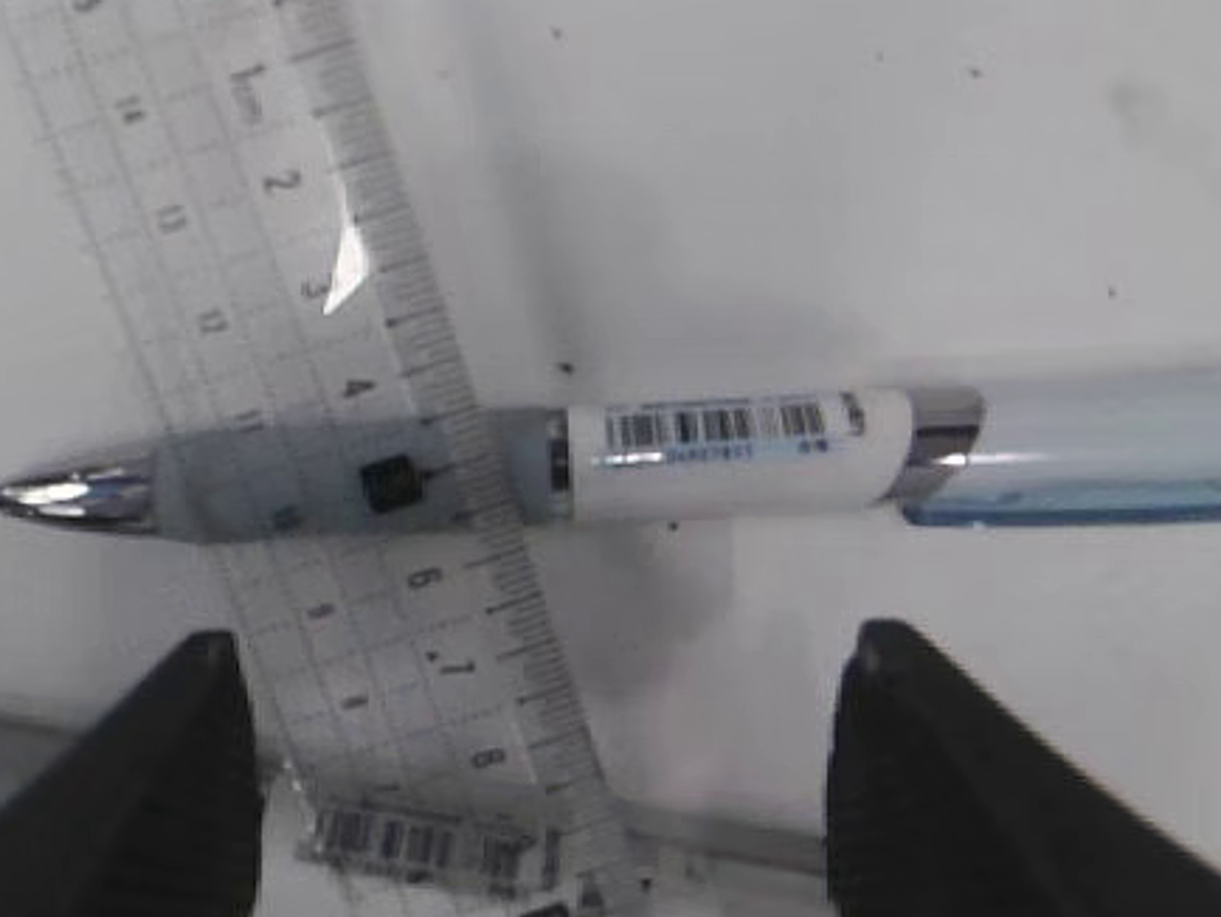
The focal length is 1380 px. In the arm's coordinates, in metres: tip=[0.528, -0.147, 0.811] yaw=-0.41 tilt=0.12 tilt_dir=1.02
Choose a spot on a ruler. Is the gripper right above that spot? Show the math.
Ruler: pixel (324, 403)
Going straight down, the gripper lands at: (532, 583)
Error right in the picture ≈ -0.020 m
Error up in the picture ≈ 0.019 m
Picture right, in the arm's axes = (cos(yaw), sin(yaw)) = (cos(-0.41), sin(-0.41)) = (0.917, -0.399)
Picture up, in the arm's axes = (-sin(yaw), cos(yaw)) = (0.399, 0.917)
Move = error right × picture right + error up × picture up = -0.020 × (0.917, -0.399) + 0.019 × (0.399, 0.917) = (-0.011, 0.025) m
Target = tip + move = (0.528, -0.147) + (-0.011, 0.025) = (0.517, -0.122) m
Length of the move = √((-0.011)² + 0.025²) = 0.027 m
Lined up (within 0.02 m)? 0.027 ≥ 0.02, so no
